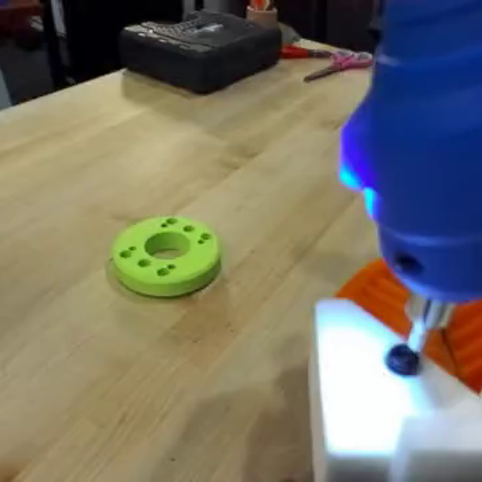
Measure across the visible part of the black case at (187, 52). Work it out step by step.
True size ≈ 26.1 cm
Endpoints: (121, 52), (279, 52)
Apparent size = 279 − 121 = 158 px
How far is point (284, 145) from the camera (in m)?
0.624
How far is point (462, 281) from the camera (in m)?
0.126
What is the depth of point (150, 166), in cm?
54.6
